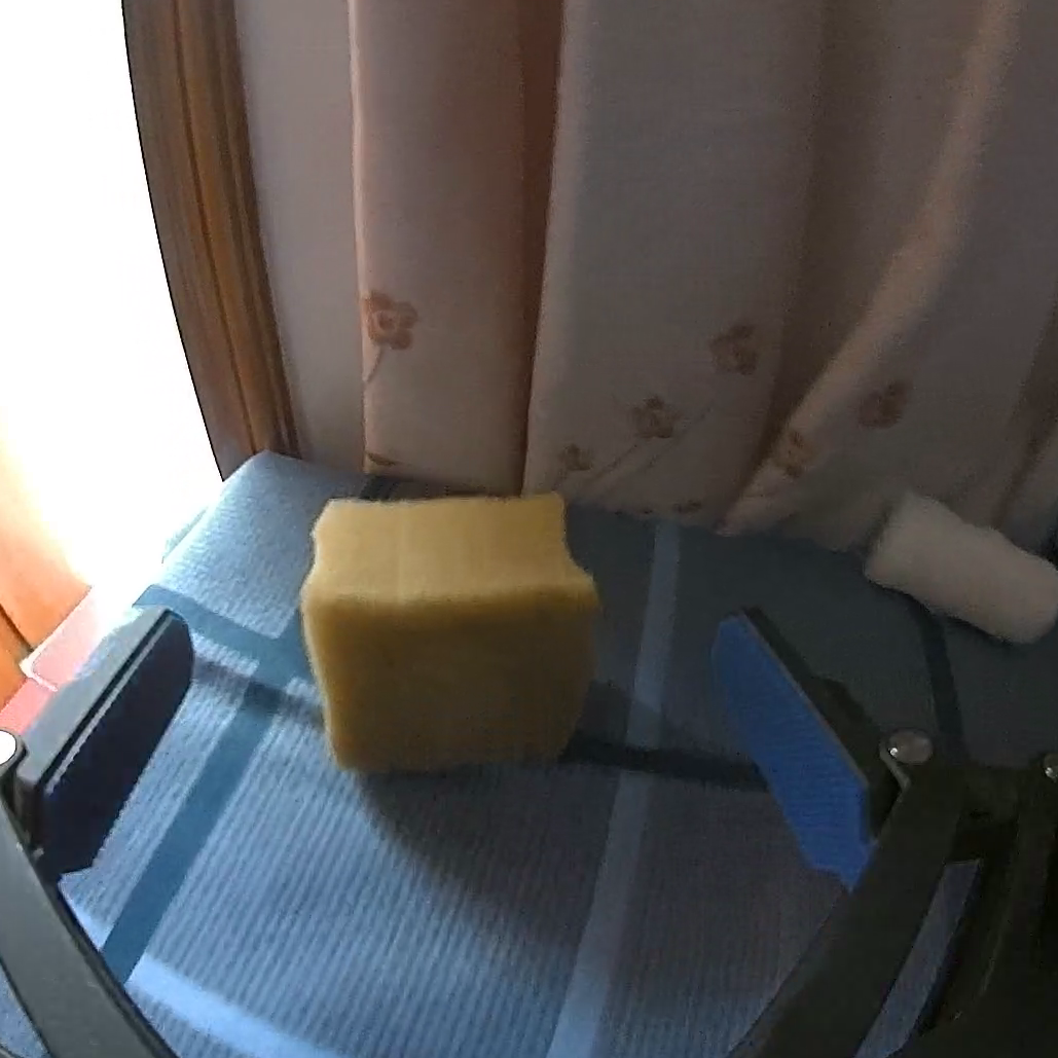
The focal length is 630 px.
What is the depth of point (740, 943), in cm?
10.2
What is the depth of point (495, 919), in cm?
11.6
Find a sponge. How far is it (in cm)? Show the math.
Location: (448, 620)
Edges: (305, 638), (592, 628)
Size in pixels = √((592 - 305)² + (638 - 628)²) = 287 px
Actual size ≈ 6.3 cm
Depth = focal length × actual size / size in pixels = 630 × 6.3 / 287 = 13.8 cm
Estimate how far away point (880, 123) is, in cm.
11.9
